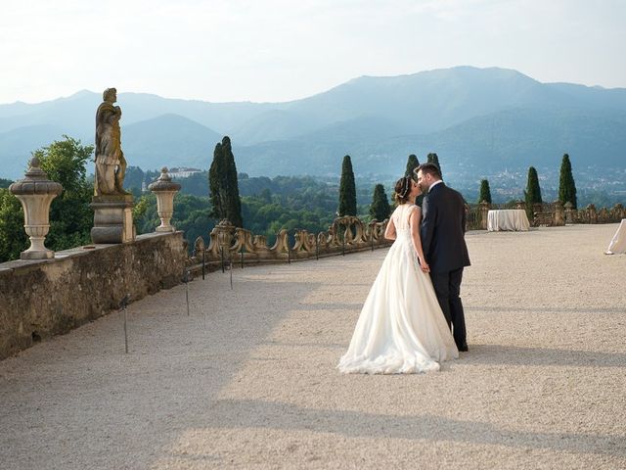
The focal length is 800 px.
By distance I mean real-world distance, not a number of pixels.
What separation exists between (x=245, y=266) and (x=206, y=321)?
872cm

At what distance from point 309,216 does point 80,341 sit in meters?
57.1

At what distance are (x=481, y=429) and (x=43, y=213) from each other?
6.09 metres

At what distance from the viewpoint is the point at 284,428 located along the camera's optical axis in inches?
214

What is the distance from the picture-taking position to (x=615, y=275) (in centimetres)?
1491

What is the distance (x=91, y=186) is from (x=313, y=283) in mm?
30891

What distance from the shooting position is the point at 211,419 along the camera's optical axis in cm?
570

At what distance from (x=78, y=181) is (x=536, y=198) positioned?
87.9 feet

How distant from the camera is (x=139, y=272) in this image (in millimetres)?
12914

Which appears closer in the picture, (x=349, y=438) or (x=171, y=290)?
(x=349, y=438)

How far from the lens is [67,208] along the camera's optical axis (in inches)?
1549

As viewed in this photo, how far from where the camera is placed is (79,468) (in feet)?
15.7

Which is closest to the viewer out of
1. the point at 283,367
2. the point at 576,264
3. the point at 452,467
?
the point at 452,467

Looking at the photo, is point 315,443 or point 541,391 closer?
point 315,443

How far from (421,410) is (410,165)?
35.0m

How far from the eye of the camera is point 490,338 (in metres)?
8.73

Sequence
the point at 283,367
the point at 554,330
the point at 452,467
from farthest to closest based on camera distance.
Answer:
the point at 554,330 → the point at 283,367 → the point at 452,467

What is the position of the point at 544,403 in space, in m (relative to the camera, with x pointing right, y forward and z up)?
(1.71, 5.89, -1.25)

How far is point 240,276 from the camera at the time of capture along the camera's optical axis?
54.5 ft

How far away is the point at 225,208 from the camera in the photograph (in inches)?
1693

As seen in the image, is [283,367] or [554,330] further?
[554,330]

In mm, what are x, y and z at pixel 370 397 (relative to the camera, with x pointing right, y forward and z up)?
(445, 6211, -1260)

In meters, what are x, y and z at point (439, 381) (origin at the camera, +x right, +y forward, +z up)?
(1.06, 6.69, -1.23)
